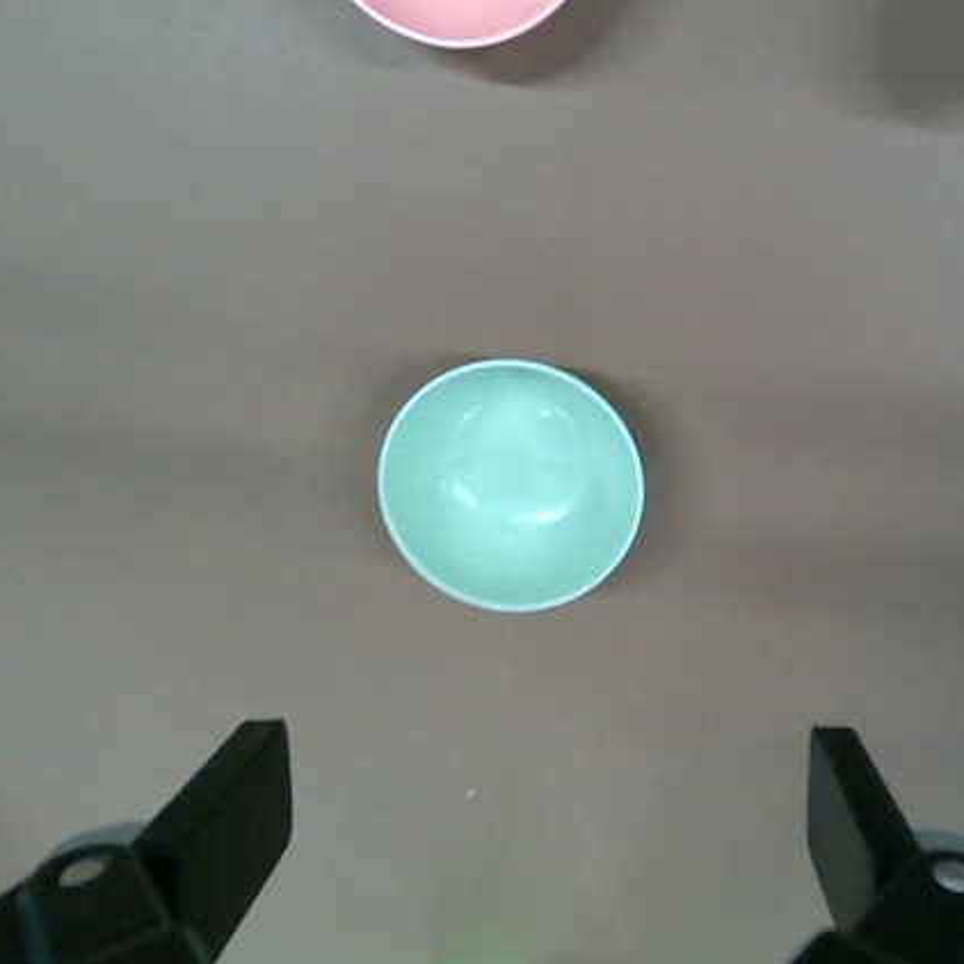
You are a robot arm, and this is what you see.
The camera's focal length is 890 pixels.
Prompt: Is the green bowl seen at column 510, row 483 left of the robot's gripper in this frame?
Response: yes

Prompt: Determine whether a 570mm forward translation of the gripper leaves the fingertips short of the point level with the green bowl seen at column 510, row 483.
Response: no

